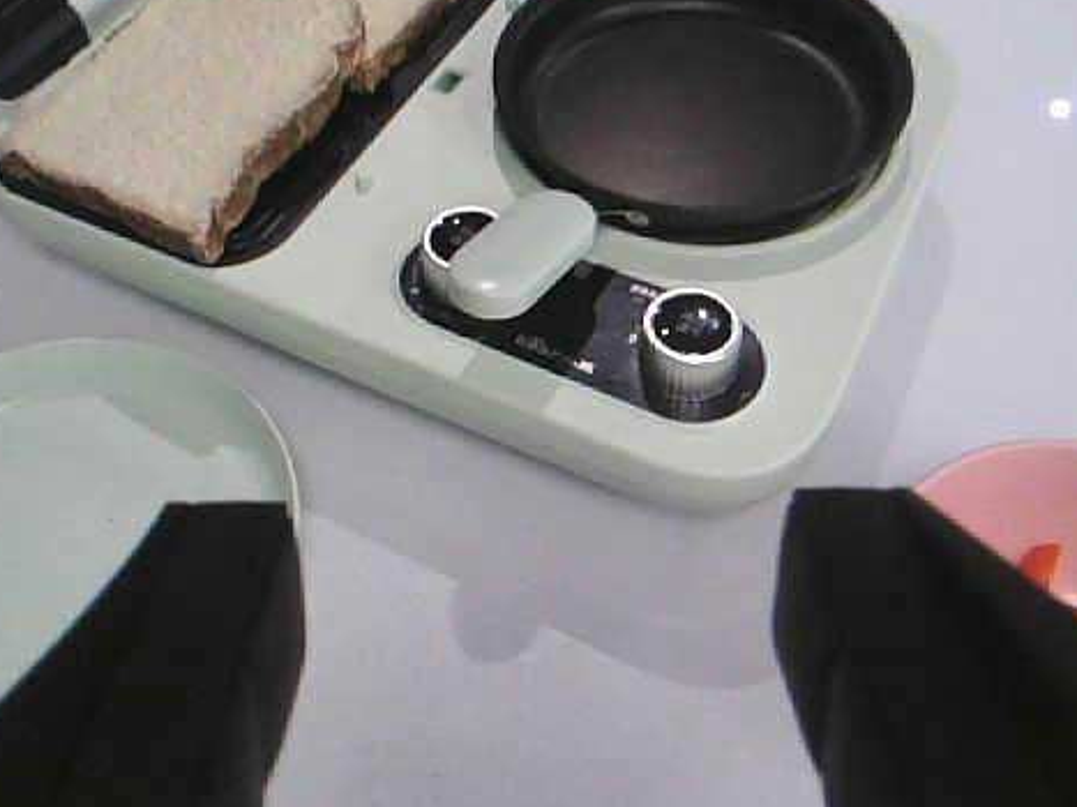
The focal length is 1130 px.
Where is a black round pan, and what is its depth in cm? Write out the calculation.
Pixel: (711, 91)
Opposite edges: (496, 93), (912, 93)
Size in the image = 912 - 496 = 416 px
Physical size: about 15.9 cm
Depth = focal length * physical size / size in the image = 1130 * 15.9 / 416 = 43.2 cm
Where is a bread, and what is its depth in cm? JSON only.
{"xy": [162, 134], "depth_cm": 43.0}
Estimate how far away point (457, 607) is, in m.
0.387
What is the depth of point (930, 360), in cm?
44.6
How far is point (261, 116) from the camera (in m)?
0.430
